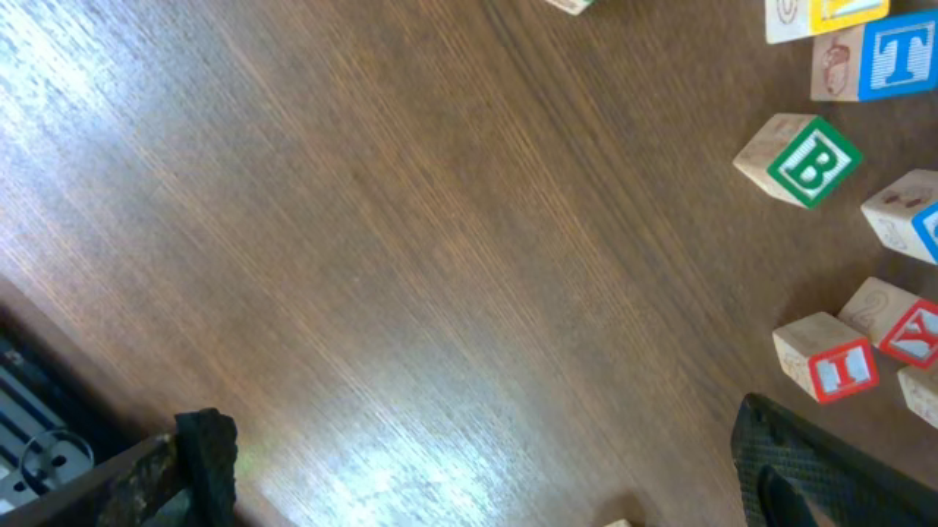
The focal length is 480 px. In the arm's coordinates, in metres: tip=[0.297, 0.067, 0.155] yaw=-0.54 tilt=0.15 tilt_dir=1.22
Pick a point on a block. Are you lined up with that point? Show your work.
Block: at (799, 158)
Going straight down, the gripper lands at: (477, 232)
Offset right in the picture ≈ 0.142 m
Offset up in the picture ≈ 0.043 m
Picture right, in the arm's axes = (cos(yaw), sin(yaw)) = (cos(-0.54), sin(-0.54)) = (0.858, -0.514)
Picture up, in the arm's axes = (-sin(yaw), cos(yaw)) = (0.514, 0.858)
Move = offset right × picture right + offset up × picture up = 0.142 × (0.858, -0.514) + 0.043 × (0.514, 0.858) = (0.144, -0.036) m
Target = tip + move = (0.297, 0.067) + (0.144, -0.036) = (0.441, 0.031) m
Length of the move = √(0.144² + (-0.036)²) = 0.148 m
Lined up (within 0.02 m)? 0.148 ≥ 0.02, so no
